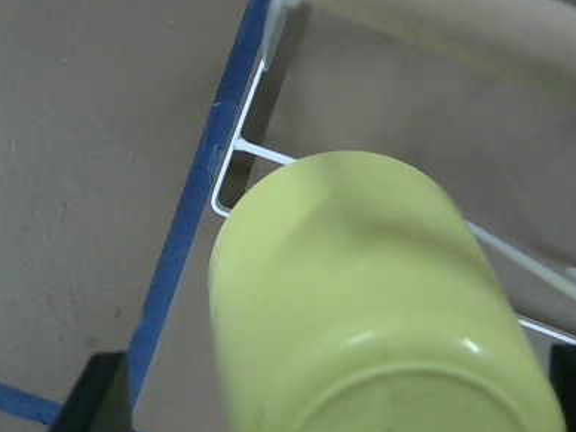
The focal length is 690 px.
In gripper coordinates, the offset from the fingertips to the cup at (377, 339) is 0 cm right, 3 cm up and 5 cm back.
